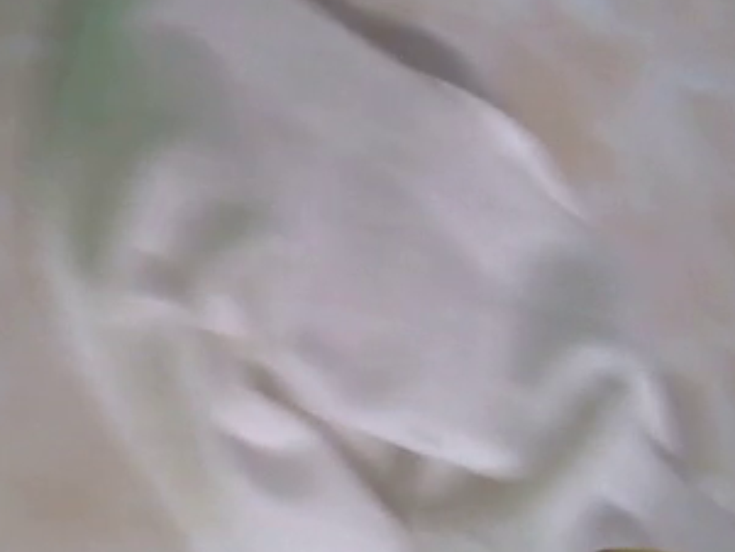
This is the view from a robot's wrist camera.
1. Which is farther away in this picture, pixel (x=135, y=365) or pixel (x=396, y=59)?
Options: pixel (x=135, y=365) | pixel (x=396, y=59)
pixel (x=396, y=59)
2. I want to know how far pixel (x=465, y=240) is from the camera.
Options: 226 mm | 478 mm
226 mm
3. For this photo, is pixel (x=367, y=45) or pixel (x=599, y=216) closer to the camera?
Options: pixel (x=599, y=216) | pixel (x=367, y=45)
pixel (x=367, y=45)
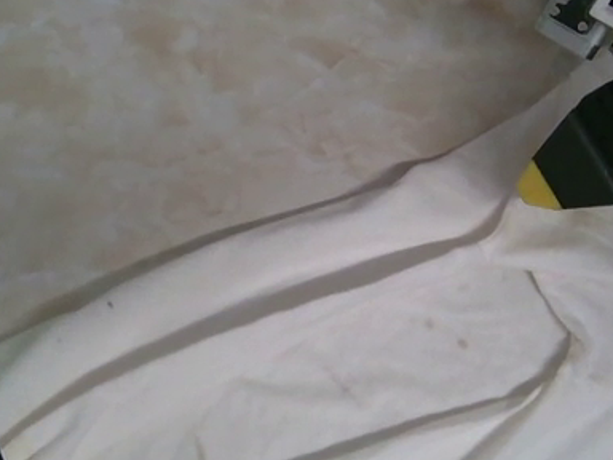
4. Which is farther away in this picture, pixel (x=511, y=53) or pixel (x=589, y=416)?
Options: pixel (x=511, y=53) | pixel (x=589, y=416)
pixel (x=511, y=53)
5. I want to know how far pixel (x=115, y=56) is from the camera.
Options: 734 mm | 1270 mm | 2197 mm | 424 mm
424 mm
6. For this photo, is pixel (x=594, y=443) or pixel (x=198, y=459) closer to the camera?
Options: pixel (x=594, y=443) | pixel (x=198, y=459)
pixel (x=198, y=459)
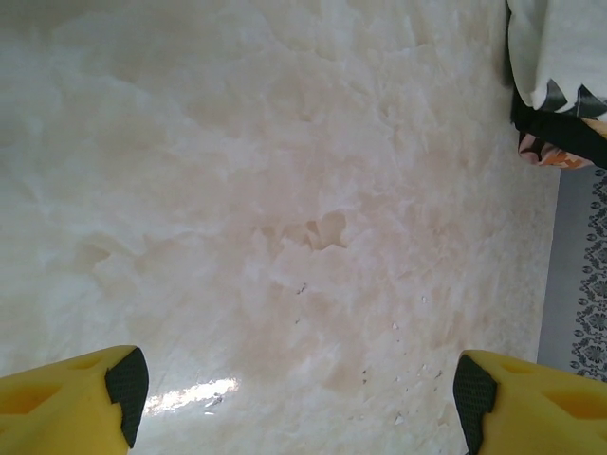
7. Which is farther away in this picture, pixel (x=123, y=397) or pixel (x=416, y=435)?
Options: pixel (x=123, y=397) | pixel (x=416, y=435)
pixel (x=416, y=435)
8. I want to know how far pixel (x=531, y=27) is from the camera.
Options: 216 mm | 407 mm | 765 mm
407 mm
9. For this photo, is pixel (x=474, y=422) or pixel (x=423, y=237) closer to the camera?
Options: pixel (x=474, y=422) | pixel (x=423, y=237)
pixel (x=474, y=422)
